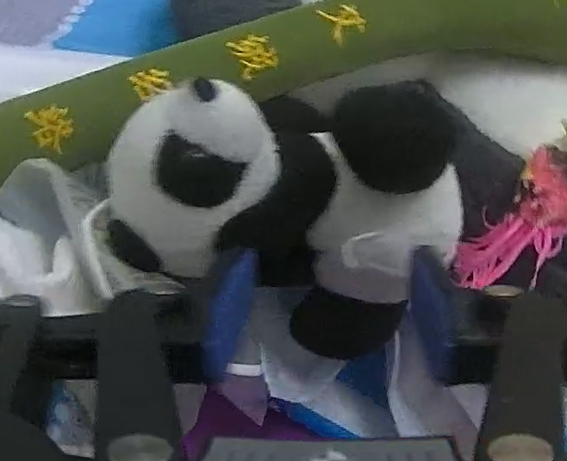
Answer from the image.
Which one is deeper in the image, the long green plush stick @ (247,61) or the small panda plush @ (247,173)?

long green plush stick

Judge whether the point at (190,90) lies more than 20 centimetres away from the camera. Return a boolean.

False

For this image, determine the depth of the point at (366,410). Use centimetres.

24.0

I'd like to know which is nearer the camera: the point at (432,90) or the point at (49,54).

point at (49,54)

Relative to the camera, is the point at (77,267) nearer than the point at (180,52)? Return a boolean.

True

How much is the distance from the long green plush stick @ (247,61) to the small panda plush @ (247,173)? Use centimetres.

7.2

